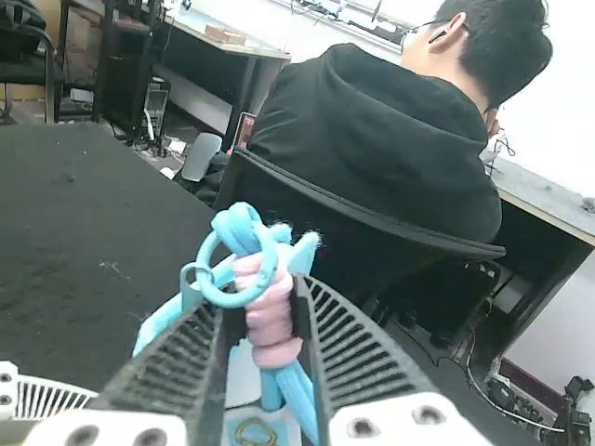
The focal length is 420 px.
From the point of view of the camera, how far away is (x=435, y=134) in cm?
56.7

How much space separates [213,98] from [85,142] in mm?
1980

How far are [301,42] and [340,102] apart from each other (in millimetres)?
2023

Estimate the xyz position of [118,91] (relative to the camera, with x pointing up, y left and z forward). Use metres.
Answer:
(0.636, 0.868, 2.103)

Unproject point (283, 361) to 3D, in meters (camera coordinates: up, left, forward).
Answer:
(-0.042, 0.003, 0.125)

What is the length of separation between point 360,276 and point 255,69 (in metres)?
1.98

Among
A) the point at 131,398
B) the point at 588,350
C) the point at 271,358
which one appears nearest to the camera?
the point at 131,398

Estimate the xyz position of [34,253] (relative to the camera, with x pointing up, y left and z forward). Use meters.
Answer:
(-0.033, 0.253, 0.413)

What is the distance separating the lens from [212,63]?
242.2cm

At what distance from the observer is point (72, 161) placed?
569mm

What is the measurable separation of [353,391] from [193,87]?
8.706 ft

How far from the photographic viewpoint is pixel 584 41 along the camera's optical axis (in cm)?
142.0

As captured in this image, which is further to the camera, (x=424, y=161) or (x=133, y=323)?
(x=424, y=161)

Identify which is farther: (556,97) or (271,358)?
(556,97)

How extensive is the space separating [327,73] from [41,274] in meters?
0.44

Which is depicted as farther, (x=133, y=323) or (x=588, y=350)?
(x=588, y=350)

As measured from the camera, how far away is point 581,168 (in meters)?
1.53

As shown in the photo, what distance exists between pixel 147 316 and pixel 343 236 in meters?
0.30

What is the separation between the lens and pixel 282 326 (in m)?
0.13

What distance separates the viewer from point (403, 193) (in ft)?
1.95

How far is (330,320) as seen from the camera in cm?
10.8

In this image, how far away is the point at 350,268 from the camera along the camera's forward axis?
0.64m

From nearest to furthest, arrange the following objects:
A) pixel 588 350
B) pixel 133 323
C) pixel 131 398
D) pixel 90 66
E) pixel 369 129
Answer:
pixel 131 398 → pixel 133 323 → pixel 369 129 → pixel 588 350 → pixel 90 66
